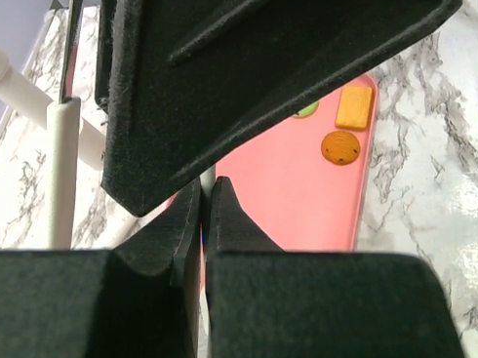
**Question:** So how far is the orange biscuit at pixel (357, 99) from the pink rectangular tray at pixel (303, 198)? Answer in centimeters.
**Answer:** 13.6 centimetres

**Question:** How wide is the orange biscuit at pixel (357, 99), for grasping purposes? Answer in centimeters.
**Answer:** 3.7 centimetres

